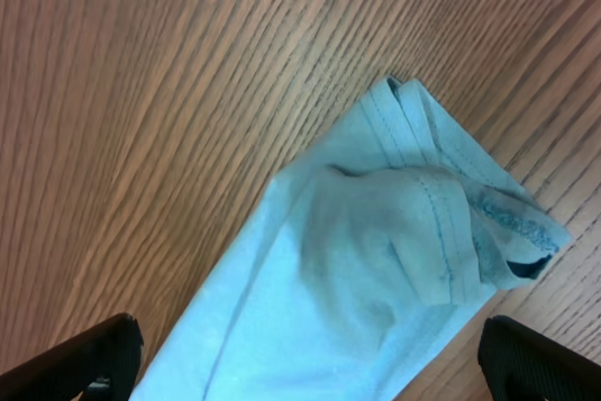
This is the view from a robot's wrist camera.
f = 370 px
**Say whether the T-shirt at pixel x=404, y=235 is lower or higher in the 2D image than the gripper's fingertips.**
higher

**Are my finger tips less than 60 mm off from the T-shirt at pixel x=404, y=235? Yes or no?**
no

